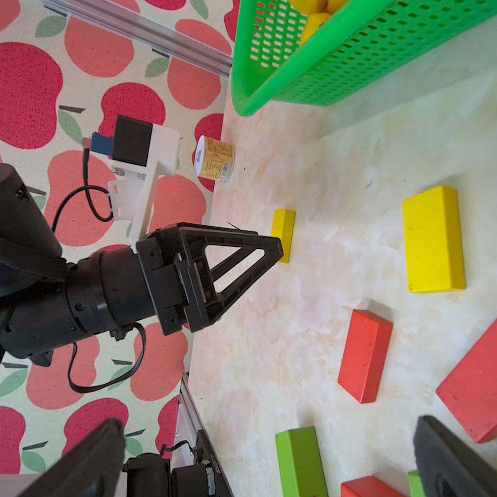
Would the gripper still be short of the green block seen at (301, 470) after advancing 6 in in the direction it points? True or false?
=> false
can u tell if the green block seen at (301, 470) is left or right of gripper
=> Confirmed: right.
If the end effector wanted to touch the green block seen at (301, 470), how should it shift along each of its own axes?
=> It's 1.2 in to the right, 7.3 in down and 4.0 in forward.
